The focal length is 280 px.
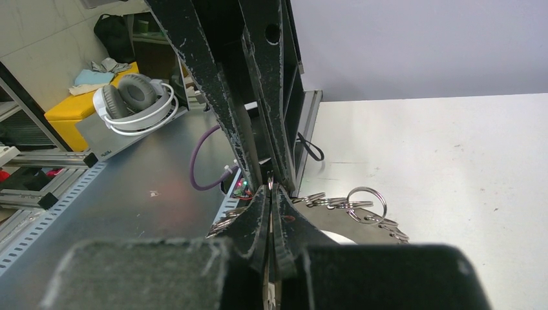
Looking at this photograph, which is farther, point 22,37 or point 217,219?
point 22,37

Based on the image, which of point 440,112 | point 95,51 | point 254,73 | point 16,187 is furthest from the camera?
point 95,51

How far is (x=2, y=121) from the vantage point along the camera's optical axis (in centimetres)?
222.0

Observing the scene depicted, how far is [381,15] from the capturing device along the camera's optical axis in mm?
554

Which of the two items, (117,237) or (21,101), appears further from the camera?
(21,101)

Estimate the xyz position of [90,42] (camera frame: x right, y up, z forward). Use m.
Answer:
(-1.575, 0.987, 2.368)

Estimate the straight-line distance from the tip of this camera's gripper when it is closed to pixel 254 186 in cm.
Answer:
1.2

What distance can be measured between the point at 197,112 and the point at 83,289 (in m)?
0.751

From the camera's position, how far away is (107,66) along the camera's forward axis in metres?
2.415

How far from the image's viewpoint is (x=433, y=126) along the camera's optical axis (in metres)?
0.514

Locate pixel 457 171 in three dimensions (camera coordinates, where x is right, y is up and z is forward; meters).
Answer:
(0.282, -0.022, 0.427)

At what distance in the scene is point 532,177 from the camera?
0.391 meters

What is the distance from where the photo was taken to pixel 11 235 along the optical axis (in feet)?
1.712

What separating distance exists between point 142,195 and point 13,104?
7.593ft

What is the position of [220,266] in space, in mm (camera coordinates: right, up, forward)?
(-6, -12, 32)

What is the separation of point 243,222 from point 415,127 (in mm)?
517

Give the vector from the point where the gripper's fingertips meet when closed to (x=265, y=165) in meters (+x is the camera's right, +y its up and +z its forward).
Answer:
(-0.004, 0.013, 0.016)

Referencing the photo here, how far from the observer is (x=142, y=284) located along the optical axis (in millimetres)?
30

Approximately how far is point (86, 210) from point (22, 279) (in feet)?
0.447

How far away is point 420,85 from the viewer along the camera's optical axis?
621 mm

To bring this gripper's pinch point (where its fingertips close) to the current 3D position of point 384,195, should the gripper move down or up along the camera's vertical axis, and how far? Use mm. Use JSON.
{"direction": "down", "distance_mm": 40}

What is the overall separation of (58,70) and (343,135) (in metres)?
2.498

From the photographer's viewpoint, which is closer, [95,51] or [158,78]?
[158,78]

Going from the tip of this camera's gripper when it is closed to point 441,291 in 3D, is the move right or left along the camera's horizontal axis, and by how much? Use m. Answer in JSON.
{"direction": "right", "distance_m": 0.019}

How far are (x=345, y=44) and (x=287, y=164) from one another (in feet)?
1.777

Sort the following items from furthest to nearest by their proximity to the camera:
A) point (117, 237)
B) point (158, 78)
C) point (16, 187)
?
point (158, 78)
point (16, 187)
point (117, 237)

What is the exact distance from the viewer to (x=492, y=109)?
0.515 meters
